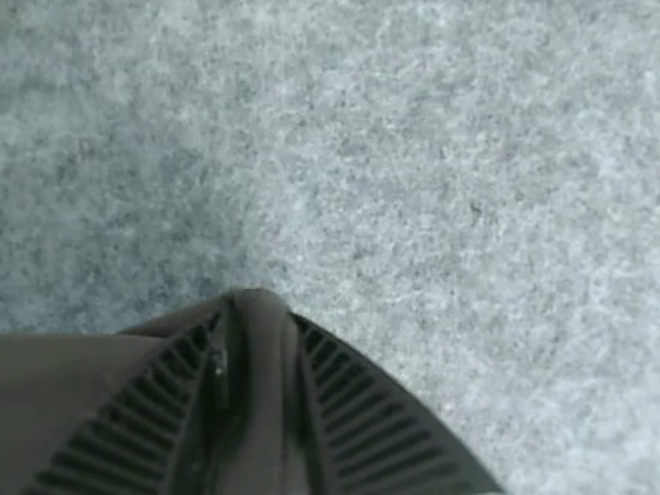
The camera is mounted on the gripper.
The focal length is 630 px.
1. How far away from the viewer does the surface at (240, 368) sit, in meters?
About 0.12 meters.
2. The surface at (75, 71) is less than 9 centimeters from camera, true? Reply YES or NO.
NO.
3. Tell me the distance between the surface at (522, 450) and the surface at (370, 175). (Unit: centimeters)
About 7 centimeters.
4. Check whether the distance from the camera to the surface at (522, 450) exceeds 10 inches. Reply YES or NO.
NO.
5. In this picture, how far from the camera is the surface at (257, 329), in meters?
About 0.12 meters.
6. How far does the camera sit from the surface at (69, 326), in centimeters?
About 15 centimeters.
